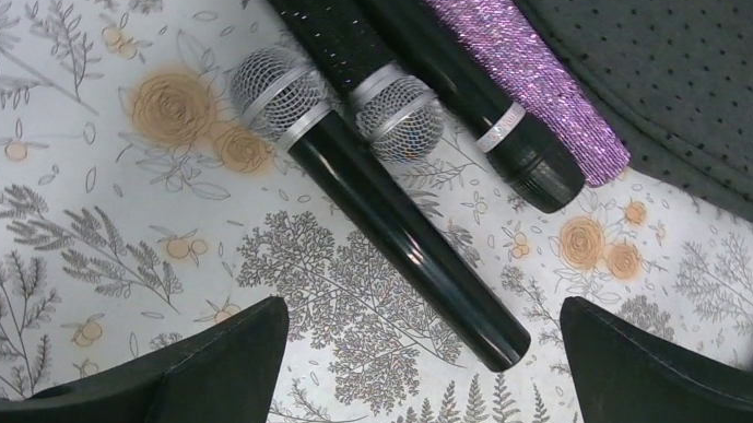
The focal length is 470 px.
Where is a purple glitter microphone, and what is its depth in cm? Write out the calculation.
Location: (468, 1)
Edge pixels: (503, 88), (548, 48)
Size in the image = √((548 - 503)² + (88 - 48)²) = 60 px
Actual size ≈ 3.7 cm
Distance = focal length · actual size / size in the image = 470 · 3.7 / 60 = 29.0 cm
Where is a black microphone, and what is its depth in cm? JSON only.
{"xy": [279, 92], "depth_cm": 23.1}
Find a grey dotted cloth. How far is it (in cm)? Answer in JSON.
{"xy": [703, 56], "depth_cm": 37.5}
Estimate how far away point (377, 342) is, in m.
0.30
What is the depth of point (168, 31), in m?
0.26
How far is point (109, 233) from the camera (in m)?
0.25
